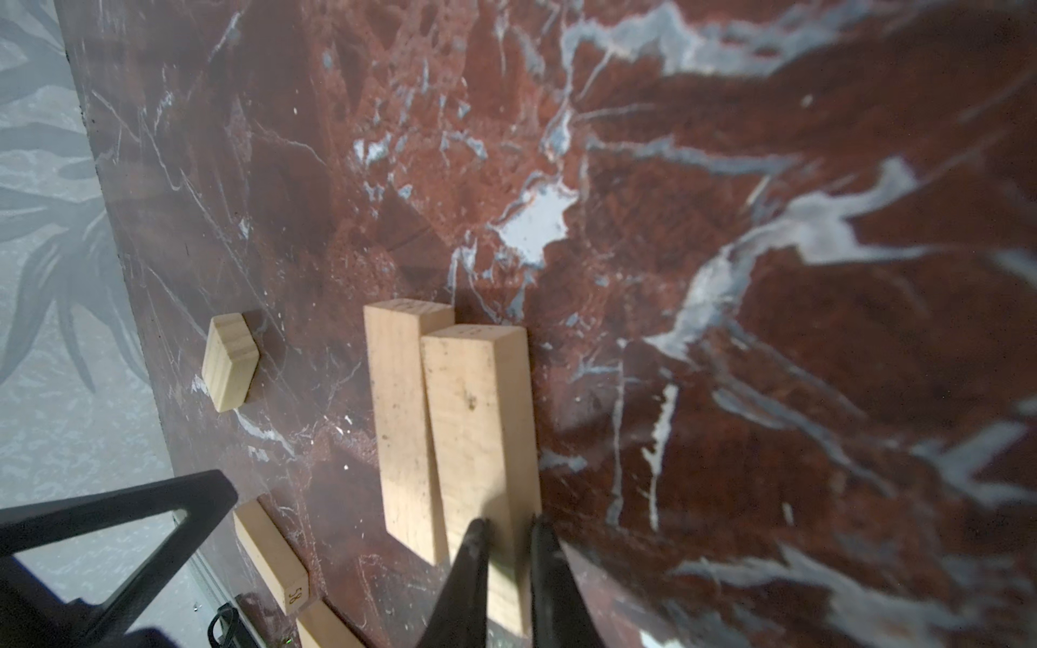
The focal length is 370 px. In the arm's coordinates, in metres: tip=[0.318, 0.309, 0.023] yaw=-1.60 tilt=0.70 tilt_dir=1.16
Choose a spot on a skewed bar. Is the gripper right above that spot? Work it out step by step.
Skewed bar: at (477, 426)
Where the gripper would land: (501, 535)
Offset right in the image ≈ -0.006 m
Offset up in the image ≈ 0.027 m
Image right, in the arm's axes = (cos(yaw), sin(yaw)) = (cos(-1.60), sin(-1.60)) = (-0.029, -1.000)
Image up, in the arm's axes = (-sin(yaw), cos(yaw)) = (1.000, -0.029)
Move = offset right * image right + offset up * image up = -0.006 * (-0.029, -1.000) + 0.027 * (1.000, -0.029) = (0.027, 0.005) m
Goal = tip + move = (0.318, 0.309) + (0.027, 0.005) = (0.345, 0.314) m
Distance to move = sqrt(0.027^2 + 0.005^2) = 0.027 m
Lined up (within 0.02 m)? 0.027 >= 0.02, so no
